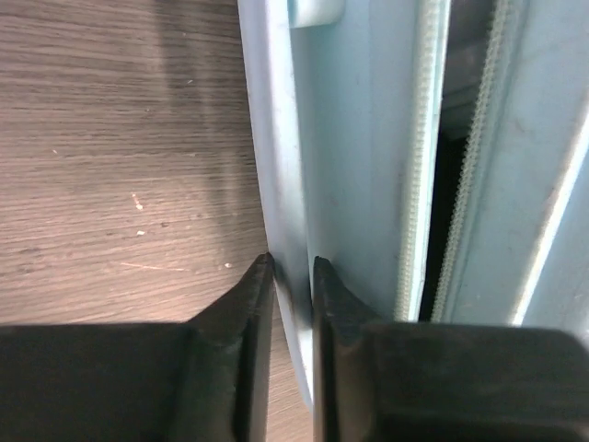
Which of these two is further from the camera: the shell at [281, 184], pixel [420, 194]? The shell at [281, 184]
Which is more close to camera, pixel [415, 24] or pixel [32, 225]? Pixel [415, 24]
Between pixel [215, 56] and pixel [504, 188], which is further from where the shot was taken? Pixel [215, 56]
How far back from the lens is pixel [227, 308]? Roughly is fine. 0.09 m
How far is the shell at [281, 184] away from pixel [415, 24]? Roughly is fine. 0.06 m
I'd like the distance from the camera to pixel [421, 125]. Roughly is fine. 0.09 m
what is distance between pixel [420, 194] and pixel [227, 308]
Roughly is fine. 0.06 m
